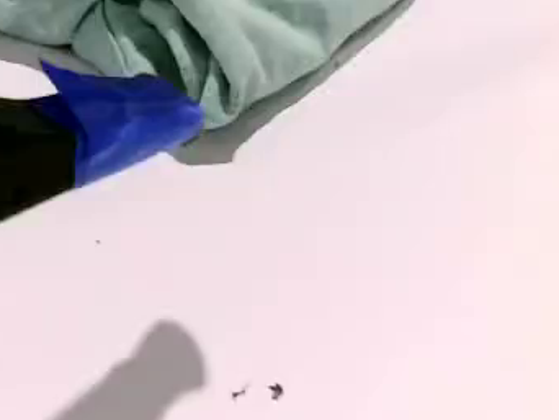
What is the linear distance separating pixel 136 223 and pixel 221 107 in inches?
1.77

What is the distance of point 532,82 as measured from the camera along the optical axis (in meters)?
0.231

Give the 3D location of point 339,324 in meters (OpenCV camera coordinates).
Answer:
(0.013, 0.028, 0.161)

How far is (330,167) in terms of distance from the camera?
19.9 cm

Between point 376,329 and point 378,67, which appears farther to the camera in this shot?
point 378,67

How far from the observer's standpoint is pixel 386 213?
0.187 m

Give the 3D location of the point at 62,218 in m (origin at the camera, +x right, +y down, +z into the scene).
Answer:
(-0.056, 0.002, 0.181)

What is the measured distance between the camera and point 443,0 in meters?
0.269

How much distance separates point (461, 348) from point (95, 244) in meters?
0.089

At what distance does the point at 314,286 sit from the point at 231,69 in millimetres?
73

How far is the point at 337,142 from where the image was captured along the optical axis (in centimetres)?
20.7

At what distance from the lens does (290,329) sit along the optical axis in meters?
0.159

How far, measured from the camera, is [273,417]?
0.145 meters

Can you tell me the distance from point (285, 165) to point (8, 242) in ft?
0.249

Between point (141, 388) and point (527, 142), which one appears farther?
point (527, 142)

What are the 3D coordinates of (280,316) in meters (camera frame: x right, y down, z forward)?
(0.000, 0.026, 0.162)

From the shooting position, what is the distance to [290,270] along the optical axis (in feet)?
0.563

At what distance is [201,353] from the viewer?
0.505 ft

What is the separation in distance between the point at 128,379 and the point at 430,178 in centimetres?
9.9

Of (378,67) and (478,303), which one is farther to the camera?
(378,67)

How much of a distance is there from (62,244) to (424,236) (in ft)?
0.296
